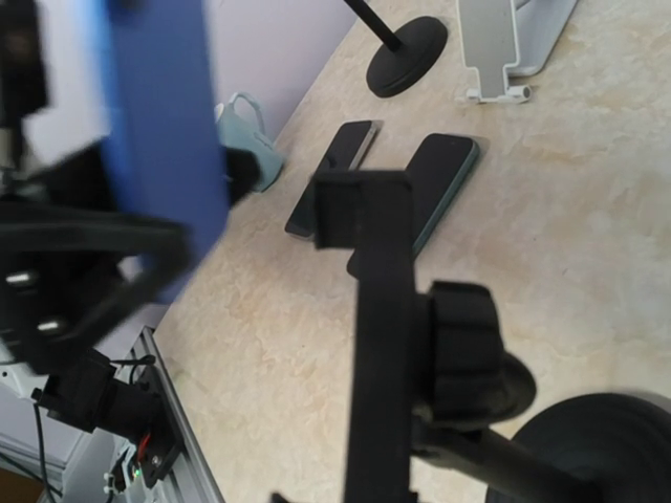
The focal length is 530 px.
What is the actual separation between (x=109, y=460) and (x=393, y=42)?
0.65m

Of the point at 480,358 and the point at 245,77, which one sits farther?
the point at 245,77

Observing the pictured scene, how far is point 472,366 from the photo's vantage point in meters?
0.09

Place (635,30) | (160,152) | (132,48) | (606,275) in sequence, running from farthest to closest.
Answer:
(635,30), (606,275), (160,152), (132,48)

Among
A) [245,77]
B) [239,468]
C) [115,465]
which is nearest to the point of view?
[239,468]

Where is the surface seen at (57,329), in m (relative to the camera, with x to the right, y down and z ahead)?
(-0.100, 0.029, 0.183)

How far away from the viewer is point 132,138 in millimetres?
162

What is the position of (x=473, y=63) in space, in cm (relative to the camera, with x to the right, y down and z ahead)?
(12.3, -16.2, 43.6)

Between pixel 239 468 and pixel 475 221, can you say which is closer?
pixel 475 221

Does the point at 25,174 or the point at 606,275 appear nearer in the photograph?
the point at 25,174

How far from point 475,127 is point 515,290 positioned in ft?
0.57

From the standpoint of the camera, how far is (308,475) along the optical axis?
0.38 m

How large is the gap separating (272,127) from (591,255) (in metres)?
0.62

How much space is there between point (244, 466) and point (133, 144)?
0.36 m

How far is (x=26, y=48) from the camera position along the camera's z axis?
0.631 feet

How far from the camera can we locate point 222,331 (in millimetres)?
605

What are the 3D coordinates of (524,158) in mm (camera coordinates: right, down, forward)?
(144, -69, 380)

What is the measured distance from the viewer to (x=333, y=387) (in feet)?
1.36

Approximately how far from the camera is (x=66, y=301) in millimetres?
184

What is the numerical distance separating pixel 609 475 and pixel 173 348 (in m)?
0.58

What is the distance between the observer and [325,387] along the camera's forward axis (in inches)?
16.60

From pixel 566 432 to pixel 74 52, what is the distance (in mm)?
730

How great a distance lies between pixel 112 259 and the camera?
233 millimetres
